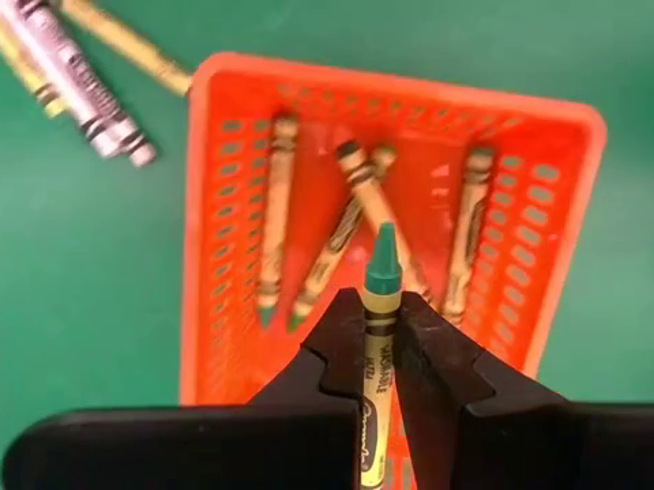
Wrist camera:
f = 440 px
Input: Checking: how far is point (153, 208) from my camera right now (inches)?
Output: 7.7 inches
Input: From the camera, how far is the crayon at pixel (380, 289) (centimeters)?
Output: 9.4 centimeters
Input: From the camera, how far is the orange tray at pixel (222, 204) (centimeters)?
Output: 14.4 centimeters
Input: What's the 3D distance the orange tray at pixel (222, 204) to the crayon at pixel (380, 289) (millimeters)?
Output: 71 millimeters
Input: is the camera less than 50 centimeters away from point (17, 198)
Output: Yes
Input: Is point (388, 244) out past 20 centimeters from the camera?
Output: No
